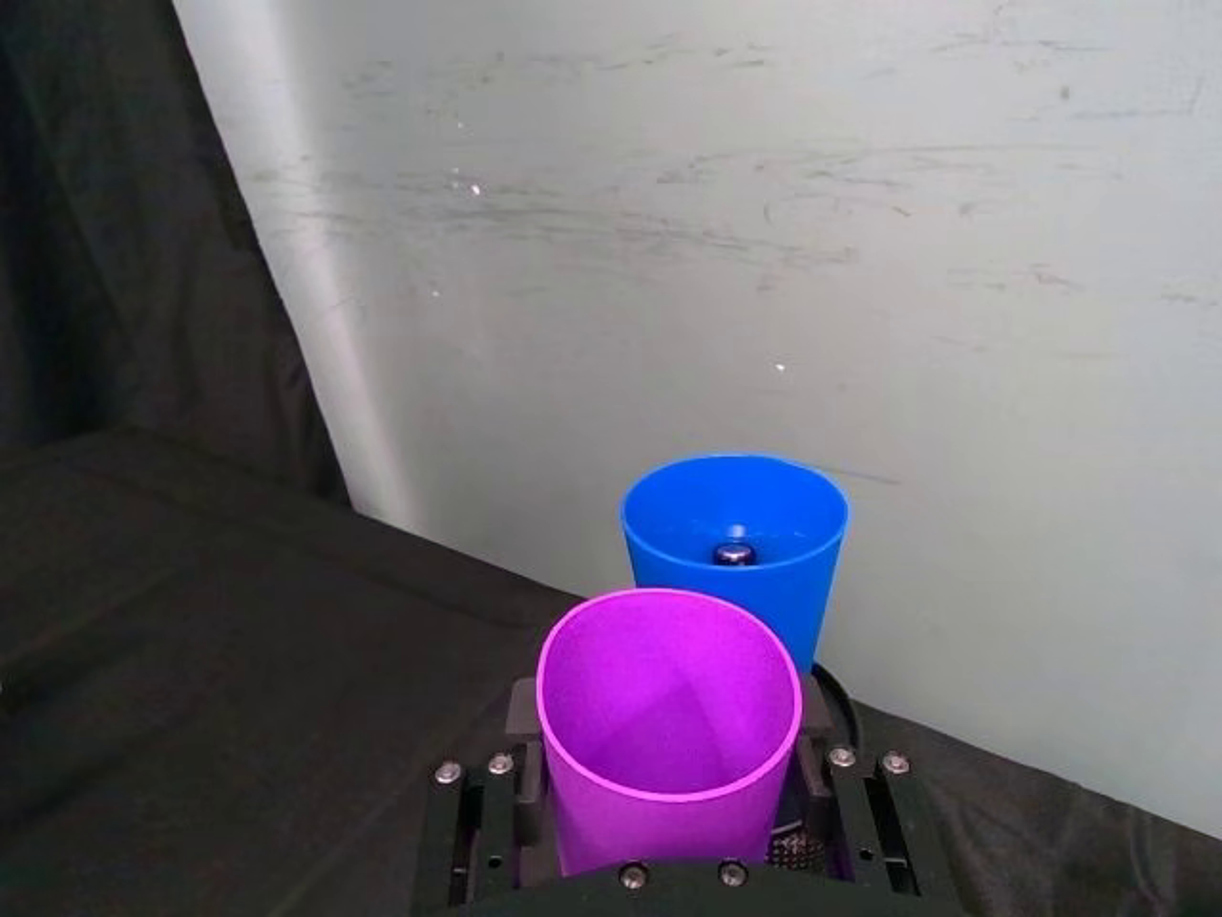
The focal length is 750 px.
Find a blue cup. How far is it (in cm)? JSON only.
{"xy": [707, 507], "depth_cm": 24.7}
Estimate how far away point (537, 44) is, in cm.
64.6
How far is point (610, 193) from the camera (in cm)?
67.2
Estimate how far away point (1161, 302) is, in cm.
48.4
